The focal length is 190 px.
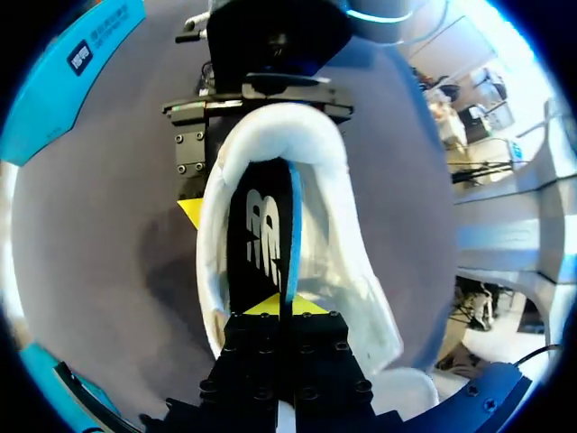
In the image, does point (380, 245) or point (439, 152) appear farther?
point (439, 152)

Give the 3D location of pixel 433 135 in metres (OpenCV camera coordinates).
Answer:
(0.270, -0.157, 0.248)

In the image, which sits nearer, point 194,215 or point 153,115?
point 194,215

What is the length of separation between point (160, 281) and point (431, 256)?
344 millimetres

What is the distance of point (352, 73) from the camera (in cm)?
21.3

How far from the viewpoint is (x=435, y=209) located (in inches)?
9.10

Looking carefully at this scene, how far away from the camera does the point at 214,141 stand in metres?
0.165

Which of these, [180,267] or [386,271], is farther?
[386,271]

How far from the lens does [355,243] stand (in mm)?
93

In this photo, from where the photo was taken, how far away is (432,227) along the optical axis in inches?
8.89

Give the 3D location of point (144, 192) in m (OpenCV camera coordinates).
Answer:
(-0.138, -0.027, 0.146)

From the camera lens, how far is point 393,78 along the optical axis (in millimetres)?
238

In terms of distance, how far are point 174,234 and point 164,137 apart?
0.101 meters

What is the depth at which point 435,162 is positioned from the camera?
0.241 metres

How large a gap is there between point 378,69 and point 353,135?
0.194m

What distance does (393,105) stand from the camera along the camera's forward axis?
8.91 inches

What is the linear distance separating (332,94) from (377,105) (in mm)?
170
